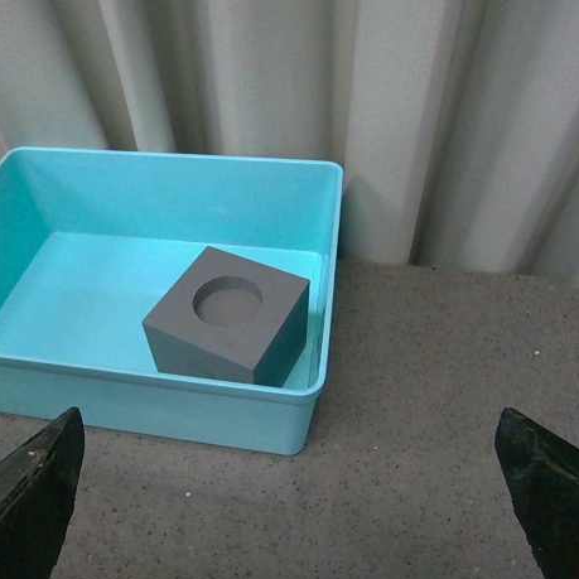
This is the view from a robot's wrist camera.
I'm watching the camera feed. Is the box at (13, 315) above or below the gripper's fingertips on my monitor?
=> Above.
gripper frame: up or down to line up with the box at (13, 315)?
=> Down.
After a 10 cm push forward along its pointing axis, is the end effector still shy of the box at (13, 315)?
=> Yes.
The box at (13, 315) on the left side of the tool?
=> Yes.
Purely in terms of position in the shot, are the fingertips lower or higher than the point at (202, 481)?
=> Higher.
